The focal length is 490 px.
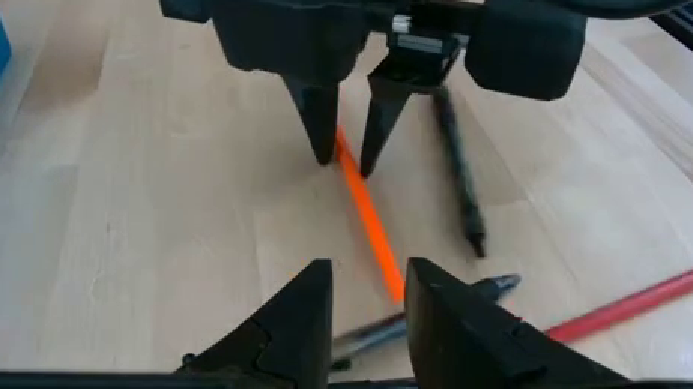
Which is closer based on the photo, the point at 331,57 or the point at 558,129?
the point at 331,57

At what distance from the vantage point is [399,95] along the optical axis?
8.96 inches

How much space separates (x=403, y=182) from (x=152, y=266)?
133 millimetres

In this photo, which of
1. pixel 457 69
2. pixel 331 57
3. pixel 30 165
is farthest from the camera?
pixel 457 69

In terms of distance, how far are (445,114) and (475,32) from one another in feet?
0.364

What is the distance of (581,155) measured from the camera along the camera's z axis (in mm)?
281

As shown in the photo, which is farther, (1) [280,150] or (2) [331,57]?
(1) [280,150]

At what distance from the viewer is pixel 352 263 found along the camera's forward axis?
0.741 feet

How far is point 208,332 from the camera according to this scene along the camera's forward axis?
0.200 meters

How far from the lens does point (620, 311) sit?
0.211 meters

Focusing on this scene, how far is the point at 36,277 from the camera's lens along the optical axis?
0.705 feet

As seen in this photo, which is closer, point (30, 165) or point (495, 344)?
point (495, 344)

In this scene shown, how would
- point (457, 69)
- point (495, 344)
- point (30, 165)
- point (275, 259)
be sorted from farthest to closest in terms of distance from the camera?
point (457, 69), point (30, 165), point (275, 259), point (495, 344)

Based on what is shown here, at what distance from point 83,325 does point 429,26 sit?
0.195 meters

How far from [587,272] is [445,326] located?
0.572ft

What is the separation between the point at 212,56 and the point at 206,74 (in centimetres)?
2.2

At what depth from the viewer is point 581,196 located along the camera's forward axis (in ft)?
0.848

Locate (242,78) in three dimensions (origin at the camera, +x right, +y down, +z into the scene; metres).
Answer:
(-0.070, -0.078, 0.325)

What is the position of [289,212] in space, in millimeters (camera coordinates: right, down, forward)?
(-29, 9, 246)

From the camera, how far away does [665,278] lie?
224mm

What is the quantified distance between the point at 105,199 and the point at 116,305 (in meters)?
0.067

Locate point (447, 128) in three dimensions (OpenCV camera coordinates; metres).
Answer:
(0.059, -0.039, 0.290)

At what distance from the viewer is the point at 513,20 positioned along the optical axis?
180 millimetres
